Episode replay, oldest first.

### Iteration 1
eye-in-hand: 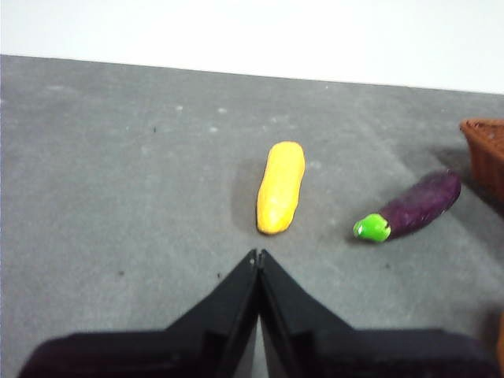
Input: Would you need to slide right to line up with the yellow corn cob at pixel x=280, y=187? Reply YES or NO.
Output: YES
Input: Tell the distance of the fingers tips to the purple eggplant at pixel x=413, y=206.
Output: 252 millimetres

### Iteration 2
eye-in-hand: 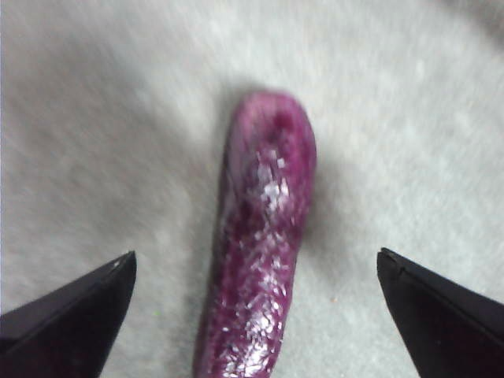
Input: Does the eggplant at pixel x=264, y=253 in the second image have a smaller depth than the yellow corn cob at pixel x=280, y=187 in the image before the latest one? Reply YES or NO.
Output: YES
